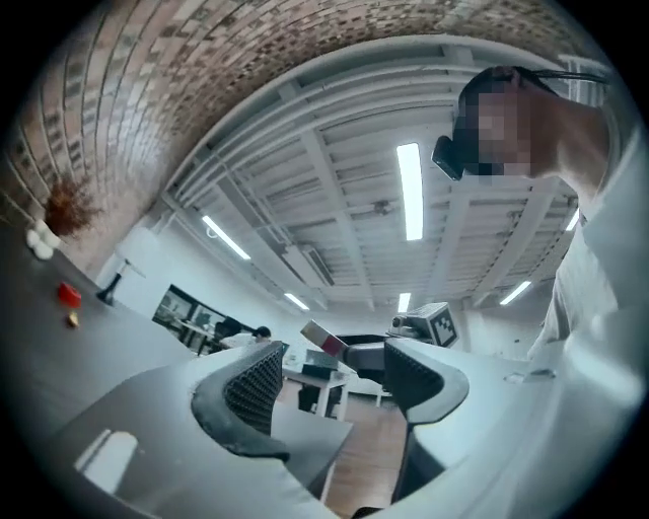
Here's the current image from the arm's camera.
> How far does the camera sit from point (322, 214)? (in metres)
2.490 m
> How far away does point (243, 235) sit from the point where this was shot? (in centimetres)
326.8 cm
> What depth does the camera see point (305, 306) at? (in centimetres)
499.5 cm
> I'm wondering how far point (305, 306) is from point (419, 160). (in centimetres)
486.3 cm
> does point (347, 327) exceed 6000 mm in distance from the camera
no
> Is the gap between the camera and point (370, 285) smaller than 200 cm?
no
